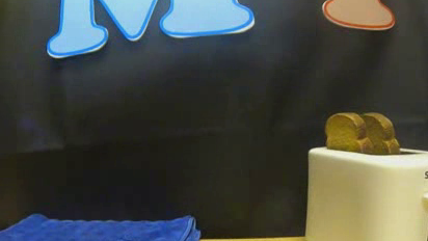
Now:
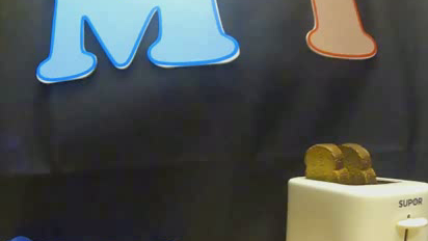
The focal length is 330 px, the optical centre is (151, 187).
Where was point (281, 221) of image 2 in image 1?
[301, 194]
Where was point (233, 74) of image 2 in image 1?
[248, 44]
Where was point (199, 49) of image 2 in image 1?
[213, 19]
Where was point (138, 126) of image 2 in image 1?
[153, 98]
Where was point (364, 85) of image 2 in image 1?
[383, 56]
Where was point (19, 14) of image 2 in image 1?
out of view
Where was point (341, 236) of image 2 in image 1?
[365, 209]
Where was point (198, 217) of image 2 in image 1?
[217, 191]
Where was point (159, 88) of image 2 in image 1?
[173, 60]
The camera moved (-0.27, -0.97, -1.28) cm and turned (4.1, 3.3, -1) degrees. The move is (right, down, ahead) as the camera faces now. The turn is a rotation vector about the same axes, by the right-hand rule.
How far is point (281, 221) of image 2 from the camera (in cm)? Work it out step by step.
Same point in image 1: (301, 194)
Lens distortion: too large to triangulate
Depth by eye ≈ 52.4 cm
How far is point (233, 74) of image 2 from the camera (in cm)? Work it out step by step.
Same point in image 1: (248, 44)
Lens distortion: too large to triangulate
Depth by eye ≈ 49.6 cm
